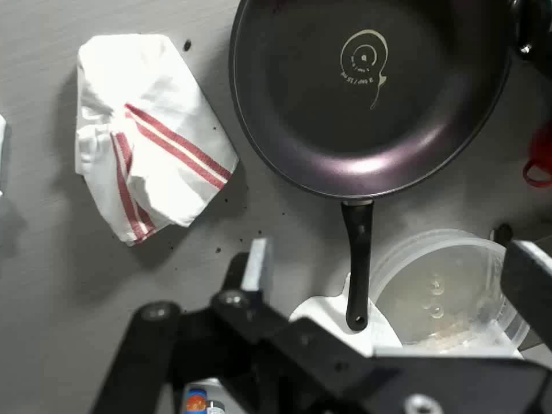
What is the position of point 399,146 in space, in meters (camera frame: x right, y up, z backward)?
(0.157, 0.077, -0.525)

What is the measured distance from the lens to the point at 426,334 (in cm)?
65.4

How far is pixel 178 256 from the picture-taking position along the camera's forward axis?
22.78 inches

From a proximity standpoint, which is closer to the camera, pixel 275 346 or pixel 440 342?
pixel 275 346

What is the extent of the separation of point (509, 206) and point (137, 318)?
639 mm

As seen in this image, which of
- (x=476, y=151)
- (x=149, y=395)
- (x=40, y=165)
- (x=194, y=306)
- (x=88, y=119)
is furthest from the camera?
(x=194, y=306)

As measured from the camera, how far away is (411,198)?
584mm

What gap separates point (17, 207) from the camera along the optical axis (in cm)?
51.6

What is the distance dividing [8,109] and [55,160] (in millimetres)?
66

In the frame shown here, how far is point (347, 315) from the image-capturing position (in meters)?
0.528

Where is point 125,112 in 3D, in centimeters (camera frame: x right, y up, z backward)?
(-15.5, 9.7, -44.9)

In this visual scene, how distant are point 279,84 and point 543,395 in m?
0.440

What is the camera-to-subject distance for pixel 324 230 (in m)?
0.590

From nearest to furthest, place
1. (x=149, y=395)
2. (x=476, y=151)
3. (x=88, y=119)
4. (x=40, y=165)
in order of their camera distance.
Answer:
1. (x=149, y=395)
2. (x=88, y=119)
3. (x=40, y=165)
4. (x=476, y=151)

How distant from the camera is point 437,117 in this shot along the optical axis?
50.9 cm

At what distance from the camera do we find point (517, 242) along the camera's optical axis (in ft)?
0.494

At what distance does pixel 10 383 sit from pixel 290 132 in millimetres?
553

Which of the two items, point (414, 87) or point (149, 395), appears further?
point (414, 87)

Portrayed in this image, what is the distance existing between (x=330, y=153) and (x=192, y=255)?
0.761ft

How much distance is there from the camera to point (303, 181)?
49.8 cm

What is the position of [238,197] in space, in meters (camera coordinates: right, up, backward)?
(-0.047, 0.012, -0.548)

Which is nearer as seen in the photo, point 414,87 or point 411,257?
point 414,87

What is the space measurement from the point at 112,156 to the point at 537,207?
59.9 cm
